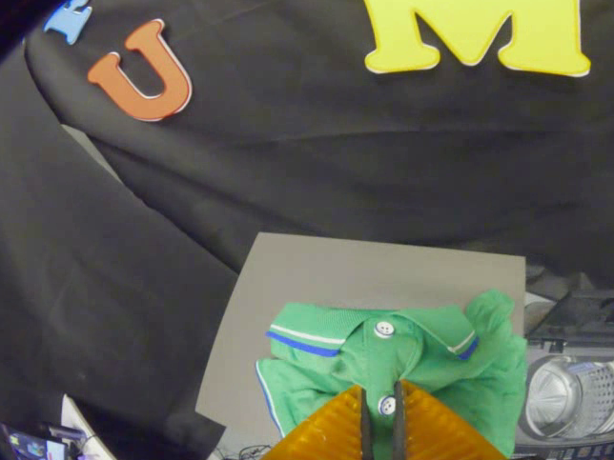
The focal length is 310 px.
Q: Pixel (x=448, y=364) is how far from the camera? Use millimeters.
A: ~134 millimeters.
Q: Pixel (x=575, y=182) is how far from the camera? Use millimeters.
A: ~513 millimeters.
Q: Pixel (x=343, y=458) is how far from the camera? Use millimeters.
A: ~73 millimeters.
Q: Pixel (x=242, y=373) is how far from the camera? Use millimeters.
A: ~309 millimeters.
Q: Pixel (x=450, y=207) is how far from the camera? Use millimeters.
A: ~745 millimeters.
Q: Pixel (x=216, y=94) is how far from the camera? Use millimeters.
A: ~535 millimeters.
